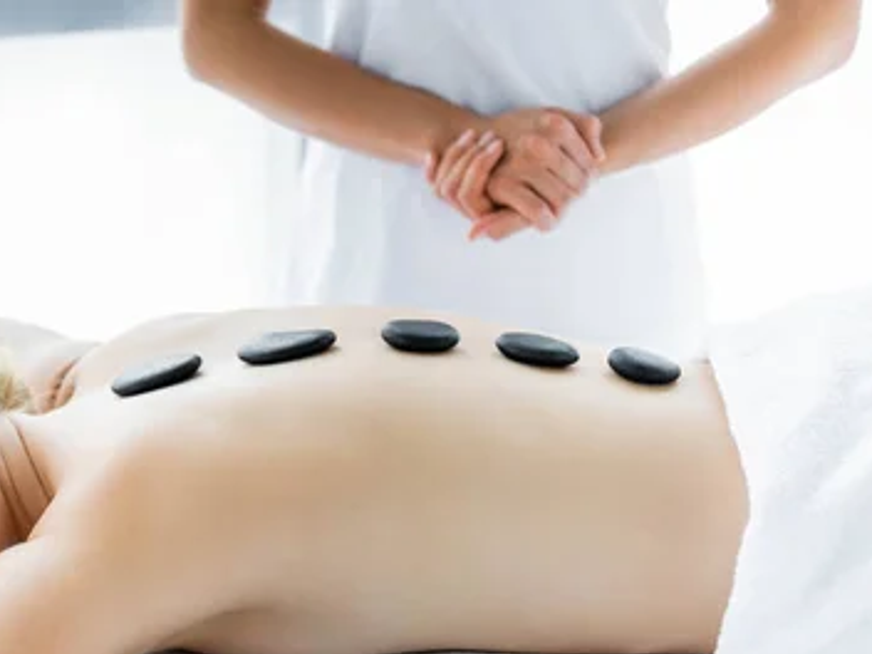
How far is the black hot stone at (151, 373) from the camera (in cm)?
139.9
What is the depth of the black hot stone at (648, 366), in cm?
141.6
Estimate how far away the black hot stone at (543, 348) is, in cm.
140.9
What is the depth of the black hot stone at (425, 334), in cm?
140.3
